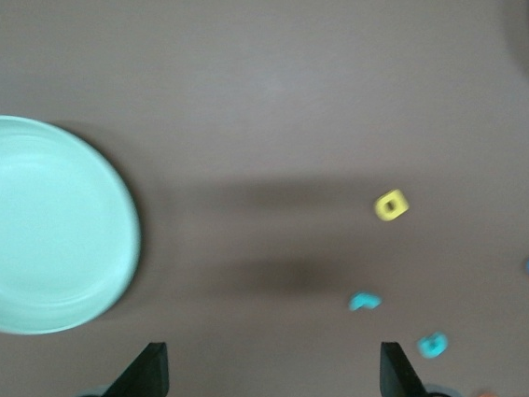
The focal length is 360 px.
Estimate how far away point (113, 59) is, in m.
0.32
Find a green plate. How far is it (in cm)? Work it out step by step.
Location: (67, 222)
Edges: (68, 133), (68, 328)
Size in the image = 328 - 133 = 195 px
True size ≈ 18.3 cm
Depth = focal length × true size / size in the image = 360 × 18.3 / 195 = 33.8 cm
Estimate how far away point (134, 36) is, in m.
0.32
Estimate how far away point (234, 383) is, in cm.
38.8
